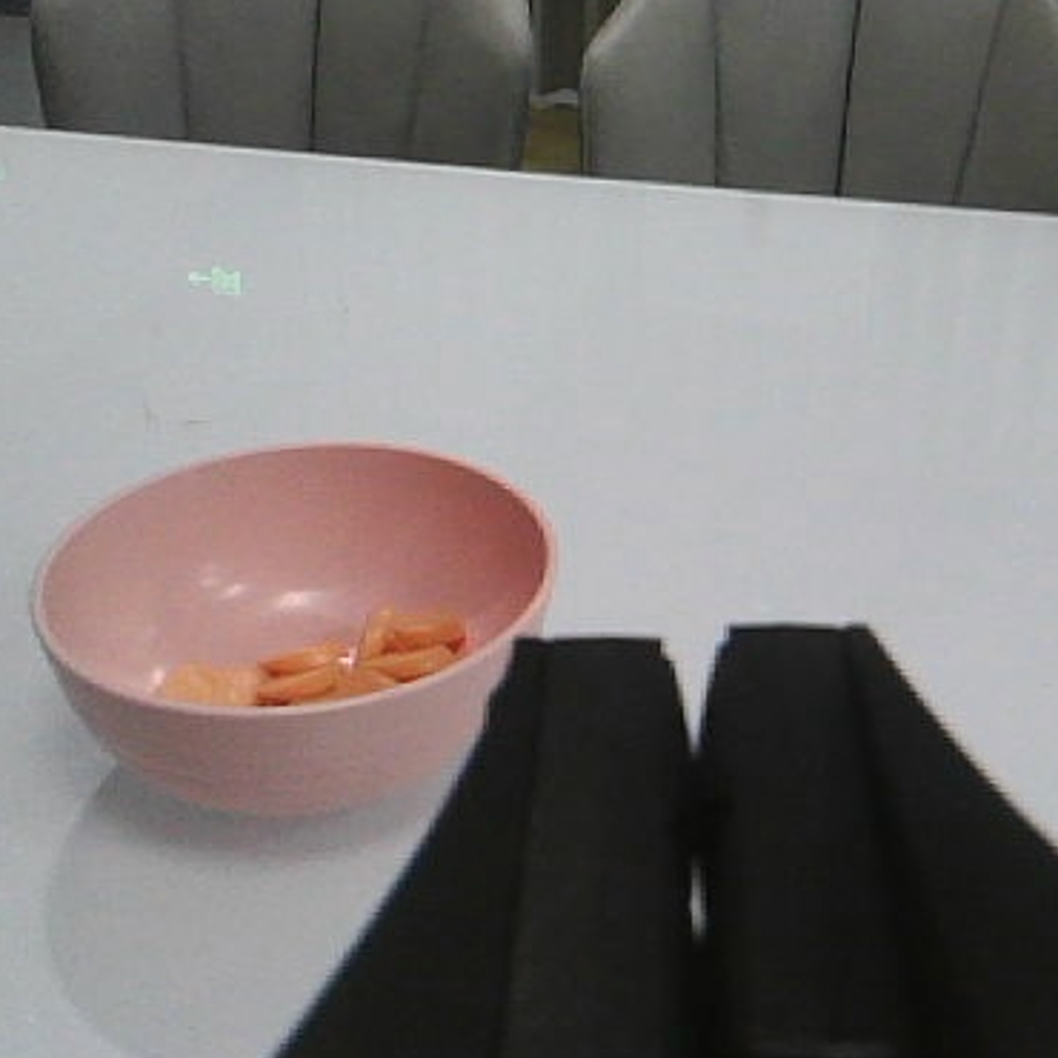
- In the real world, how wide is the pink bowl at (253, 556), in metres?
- The pink bowl at (253, 556) measures 0.124 metres across.
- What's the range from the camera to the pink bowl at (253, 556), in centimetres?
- The pink bowl at (253, 556) lies at roughly 42.5 centimetres from the camera.
